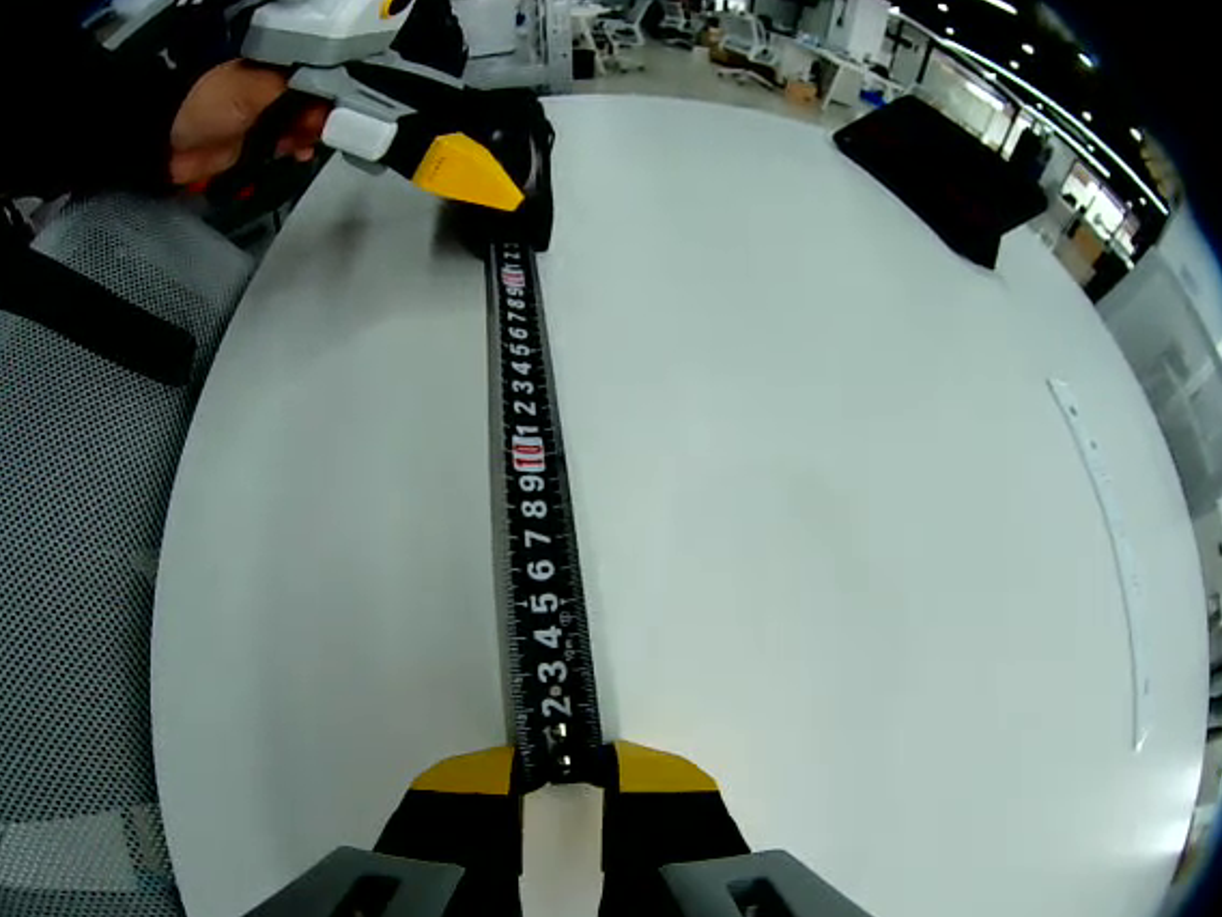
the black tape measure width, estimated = 0.02 meters
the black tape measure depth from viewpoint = 0.11 meters
